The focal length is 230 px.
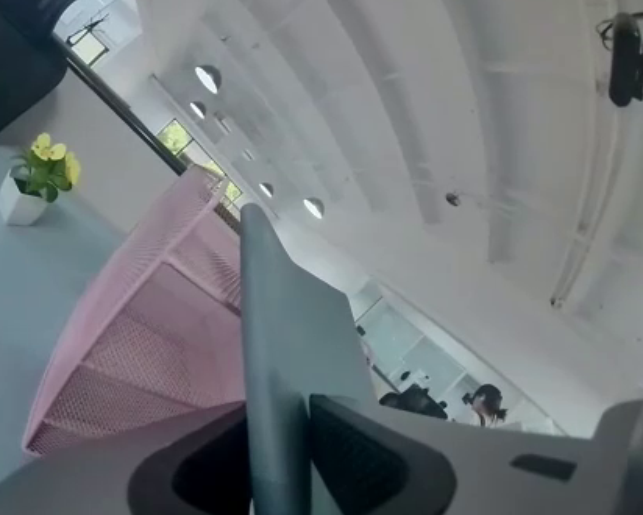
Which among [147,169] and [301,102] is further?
[301,102]

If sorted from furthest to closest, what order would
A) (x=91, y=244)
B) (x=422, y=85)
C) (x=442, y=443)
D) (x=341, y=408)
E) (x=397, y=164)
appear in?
(x=397, y=164) > (x=422, y=85) > (x=91, y=244) > (x=341, y=408) > (x=442, y=443)

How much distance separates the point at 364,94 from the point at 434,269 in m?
3.006

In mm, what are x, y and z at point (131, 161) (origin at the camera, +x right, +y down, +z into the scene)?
(-490, -269, 485)

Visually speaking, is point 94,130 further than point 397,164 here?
No

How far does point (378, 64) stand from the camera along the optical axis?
8.406 ft

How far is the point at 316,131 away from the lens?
4185 mm

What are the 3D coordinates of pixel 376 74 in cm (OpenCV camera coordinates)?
(78.3, -236.7, 268.5)

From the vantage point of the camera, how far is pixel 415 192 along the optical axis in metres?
3.826

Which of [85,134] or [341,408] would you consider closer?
[341,408]

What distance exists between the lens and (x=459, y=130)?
2.527 meters

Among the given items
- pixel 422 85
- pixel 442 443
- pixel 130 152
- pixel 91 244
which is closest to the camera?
pixel 442 443

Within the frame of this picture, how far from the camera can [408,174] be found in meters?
3.660

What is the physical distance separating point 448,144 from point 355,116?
146.6 centimetres

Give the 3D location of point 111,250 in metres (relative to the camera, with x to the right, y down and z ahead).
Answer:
(-0.480, -0.025, 0.418)

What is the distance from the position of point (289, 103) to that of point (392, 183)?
92.76 inches

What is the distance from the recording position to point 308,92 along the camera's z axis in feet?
11.700

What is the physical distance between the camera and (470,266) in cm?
375.7

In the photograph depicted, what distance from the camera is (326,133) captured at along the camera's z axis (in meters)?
4.082

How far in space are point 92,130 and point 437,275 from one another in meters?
4.498

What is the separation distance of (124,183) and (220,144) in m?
6.263

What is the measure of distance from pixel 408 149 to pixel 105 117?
143.42 inches

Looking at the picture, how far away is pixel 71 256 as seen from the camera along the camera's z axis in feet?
0.919
